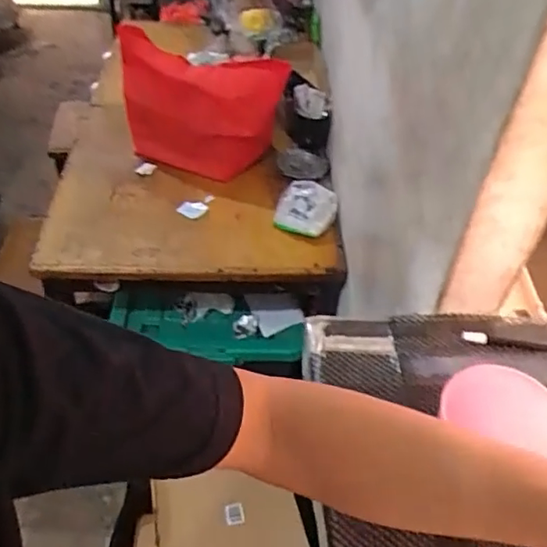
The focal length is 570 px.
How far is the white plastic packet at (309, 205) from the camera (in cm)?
115.8
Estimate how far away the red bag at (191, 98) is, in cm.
127.4
